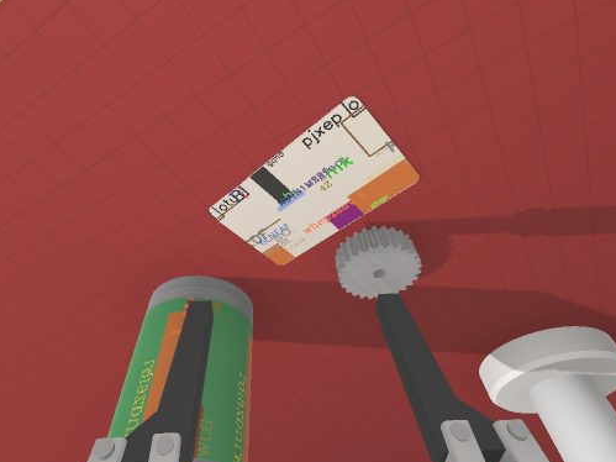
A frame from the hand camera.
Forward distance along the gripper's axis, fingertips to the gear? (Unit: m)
0.036 metres
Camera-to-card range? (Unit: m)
0.163 metres
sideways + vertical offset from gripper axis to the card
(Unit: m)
0.013 metres to the right, 0.032 metres up
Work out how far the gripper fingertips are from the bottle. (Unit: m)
0.057 metres
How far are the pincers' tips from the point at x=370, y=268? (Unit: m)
0.058 metres
